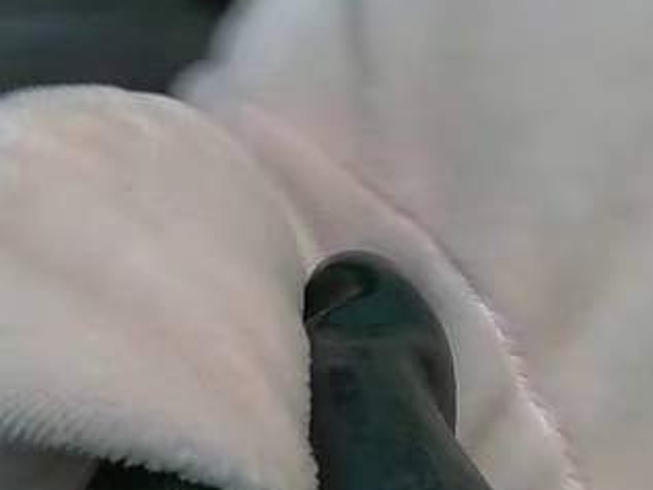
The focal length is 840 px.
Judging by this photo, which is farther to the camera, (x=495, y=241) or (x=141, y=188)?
(x=495, y=241)

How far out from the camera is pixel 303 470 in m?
0.06

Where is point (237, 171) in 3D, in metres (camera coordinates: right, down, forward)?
(-0.009, -0.008, 0.088)

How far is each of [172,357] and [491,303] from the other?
4.6 centimetres

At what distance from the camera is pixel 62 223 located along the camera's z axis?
6.7cm

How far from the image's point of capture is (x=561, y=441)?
0.290 feet

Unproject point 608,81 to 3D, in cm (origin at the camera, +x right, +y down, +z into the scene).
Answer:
(3.0, -1.7, 9.5)

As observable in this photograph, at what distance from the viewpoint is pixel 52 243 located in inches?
2.57

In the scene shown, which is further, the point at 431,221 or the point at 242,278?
the point at 431,221

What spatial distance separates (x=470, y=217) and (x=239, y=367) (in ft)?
0.14

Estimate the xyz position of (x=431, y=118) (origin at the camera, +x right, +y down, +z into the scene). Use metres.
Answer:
(0.012, -0.015, 0.102)

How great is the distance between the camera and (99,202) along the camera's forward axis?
7.0 centimetres

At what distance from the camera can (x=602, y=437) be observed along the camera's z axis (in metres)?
0.09

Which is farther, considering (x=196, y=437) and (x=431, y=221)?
(x=431, y=221)

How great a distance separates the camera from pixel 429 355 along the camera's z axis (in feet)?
0.26

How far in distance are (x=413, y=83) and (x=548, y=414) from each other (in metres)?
0.04

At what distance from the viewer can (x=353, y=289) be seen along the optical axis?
87 mm

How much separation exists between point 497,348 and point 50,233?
0.164ft

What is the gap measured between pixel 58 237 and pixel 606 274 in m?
0.06

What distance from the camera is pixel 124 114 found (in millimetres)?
84

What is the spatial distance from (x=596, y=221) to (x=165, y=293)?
50mm
